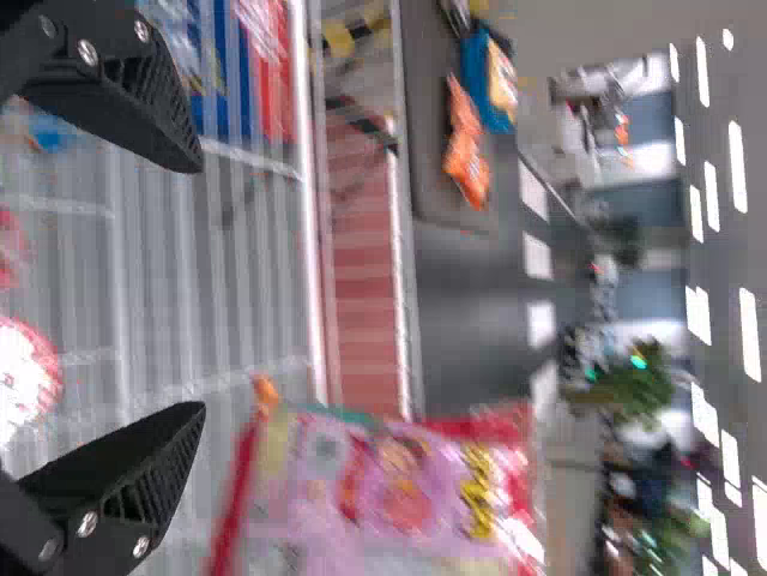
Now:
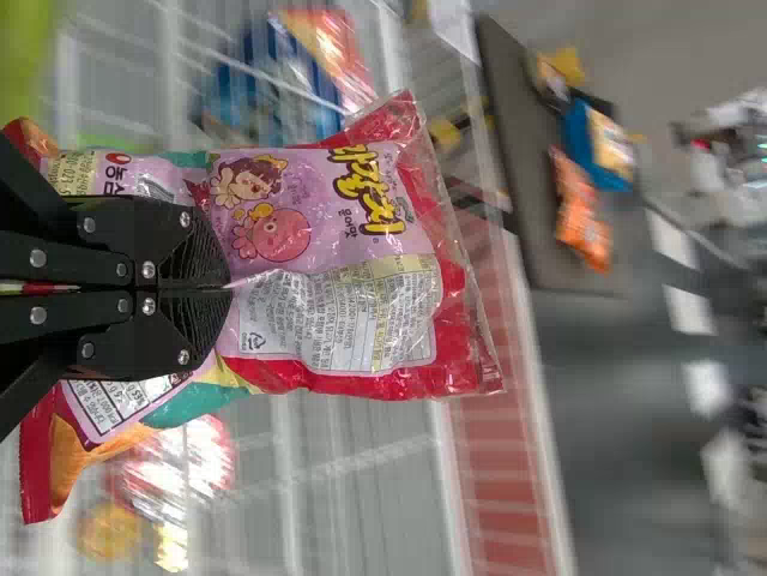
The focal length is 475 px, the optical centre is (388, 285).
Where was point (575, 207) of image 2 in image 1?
[463, 140]
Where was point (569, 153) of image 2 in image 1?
[465, 84]
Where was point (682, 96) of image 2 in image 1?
[569, 49]
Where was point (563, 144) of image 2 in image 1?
[460, 74]
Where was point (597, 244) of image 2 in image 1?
[476, 179]
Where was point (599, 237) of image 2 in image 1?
[479, 173]
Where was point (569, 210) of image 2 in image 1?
[458, 142]
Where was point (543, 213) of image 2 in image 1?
[432, 141]
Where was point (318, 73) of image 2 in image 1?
out of view
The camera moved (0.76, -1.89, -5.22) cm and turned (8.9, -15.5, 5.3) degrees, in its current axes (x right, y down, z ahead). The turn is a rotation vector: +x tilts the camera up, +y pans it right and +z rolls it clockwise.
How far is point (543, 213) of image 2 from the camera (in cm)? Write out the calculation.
In image 1: (432, 141)
Lens distortion: small
With the camera's turn undone = (432, 141) rotated by (-8.9, 15.5, -5.3) degrees = (553, 203)
Parallax in x = 553 - 543 = 10 px
Pixels from centre = 553 - 388 = 165 px
Depth = (focal length * move right - pixels from centre * move ahead) / parallax = (475 * 0.76 - 165 * (-5.22)) / 10 = (361 - (-861.3)) / 10 = 1222.3 / 10 = 122.2 cm
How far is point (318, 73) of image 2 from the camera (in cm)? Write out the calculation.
In image 1: out of view, so can't triangulate
Depth by eye: about 48.8 cm
